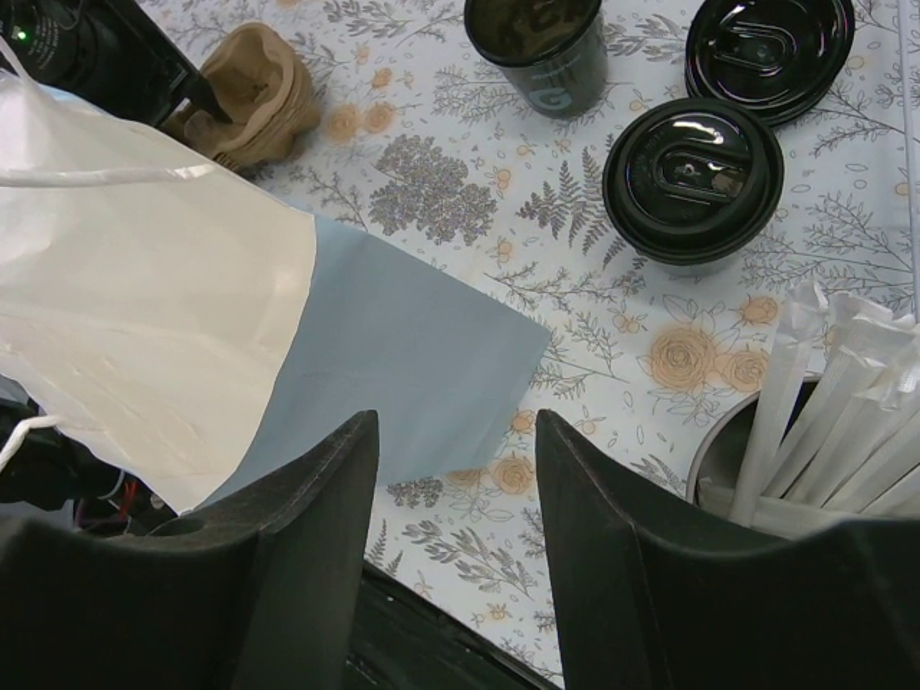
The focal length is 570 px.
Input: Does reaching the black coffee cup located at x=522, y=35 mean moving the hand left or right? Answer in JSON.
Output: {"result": "right"}
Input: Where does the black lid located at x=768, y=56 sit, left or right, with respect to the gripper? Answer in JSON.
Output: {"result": "right"}
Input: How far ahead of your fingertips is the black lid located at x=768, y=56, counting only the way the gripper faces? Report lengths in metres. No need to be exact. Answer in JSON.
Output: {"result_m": 0.28}
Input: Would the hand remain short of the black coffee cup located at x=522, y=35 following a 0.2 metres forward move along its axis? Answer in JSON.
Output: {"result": true}
